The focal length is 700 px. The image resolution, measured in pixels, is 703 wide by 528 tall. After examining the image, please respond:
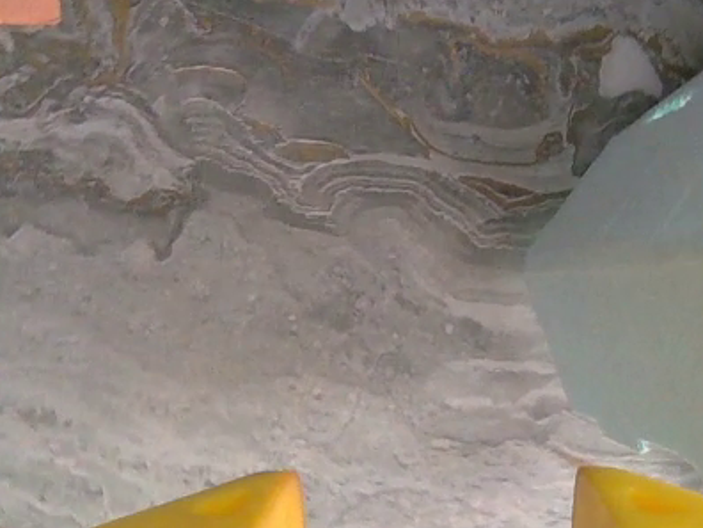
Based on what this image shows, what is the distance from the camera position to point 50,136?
156 millimetres

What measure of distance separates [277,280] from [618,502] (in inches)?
4.26

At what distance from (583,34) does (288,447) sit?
0.134m

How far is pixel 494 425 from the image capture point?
0.612ft

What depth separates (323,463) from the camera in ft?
0.578

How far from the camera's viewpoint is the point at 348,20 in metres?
0.170

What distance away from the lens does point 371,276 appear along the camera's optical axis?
0.176 meters

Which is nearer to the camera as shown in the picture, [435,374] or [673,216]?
[673,216]

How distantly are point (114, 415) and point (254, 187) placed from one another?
0.060 metres

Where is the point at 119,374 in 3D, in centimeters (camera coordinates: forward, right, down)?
(16.3, -5.2, 2.5)

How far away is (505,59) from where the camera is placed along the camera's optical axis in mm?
181

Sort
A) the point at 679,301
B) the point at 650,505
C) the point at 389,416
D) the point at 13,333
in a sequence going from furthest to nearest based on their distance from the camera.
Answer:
the point at 389,416 → the point at 13,333 → the point at 679,301 → the point at 650,505

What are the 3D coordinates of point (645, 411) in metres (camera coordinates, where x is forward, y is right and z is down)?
(0.133, 0.058, 0.029)

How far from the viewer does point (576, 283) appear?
0.462 feet

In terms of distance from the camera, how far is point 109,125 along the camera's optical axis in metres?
0.159

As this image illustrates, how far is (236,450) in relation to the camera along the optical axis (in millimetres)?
171

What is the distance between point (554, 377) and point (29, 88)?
0.483 ft

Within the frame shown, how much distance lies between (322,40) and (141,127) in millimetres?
47

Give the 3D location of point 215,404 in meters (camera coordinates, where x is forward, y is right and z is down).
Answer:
(0.169, -0.032, 0.033)

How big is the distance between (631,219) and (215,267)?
0.307 feet

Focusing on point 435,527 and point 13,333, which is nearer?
point 13,333

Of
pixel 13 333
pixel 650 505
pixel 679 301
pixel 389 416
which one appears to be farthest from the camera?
pixel 389 416

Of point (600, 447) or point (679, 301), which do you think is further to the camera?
point (600, 447)
